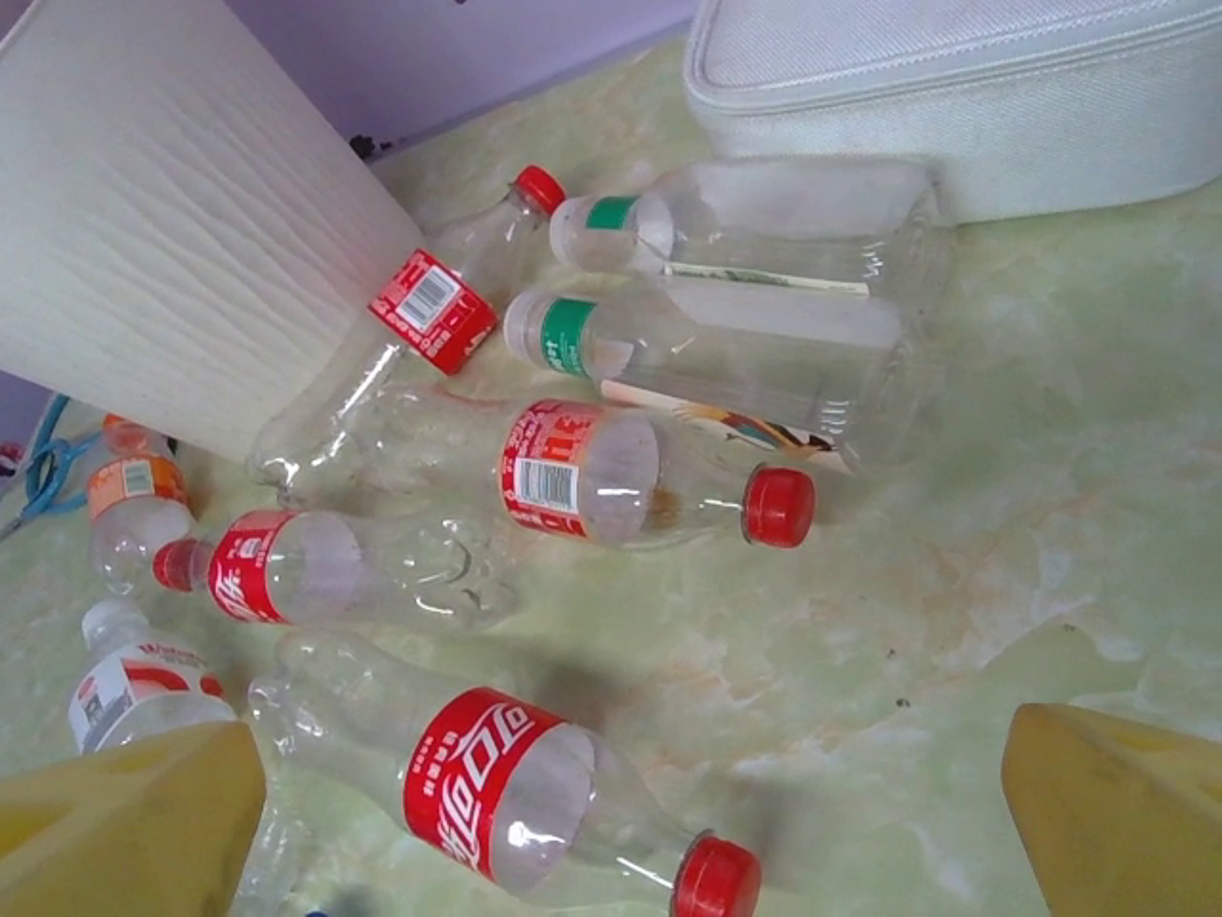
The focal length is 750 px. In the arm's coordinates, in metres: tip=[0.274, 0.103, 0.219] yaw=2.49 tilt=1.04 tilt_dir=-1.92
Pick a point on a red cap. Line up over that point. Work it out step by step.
Red cap: at (778, 497)
Where the gripper would land: (906, 835)
Gap right in the image ≈ -0.016 m
Gap up in the image ≈ 0.112 m
Image right, in the arm's axes = (cos(yaw), sin(yaw)) = (cos(2.49), sin(2.49)) = (-0.795, 0.606)
Image up, in the arm's axes = (-sin(yaw), cos(yaw)) = (-0.606, -0.795)
Move = gap right * image right + gap up * image up = -0.016 * (-0.795, 0.606) + 0.112 * (-0.606, -0.795) = (-0.055, -0.099) m
New position = tip + move = (0.274, 0.103) + (-0.055, -0.099) = (0.219, 0.004) m
Distance to move = sqrt((-0.055)^2 + (-0.099)^2) = 0.113 m
Lined up before moving (within 0.02 m)? 0.113 >= 0.02, so no
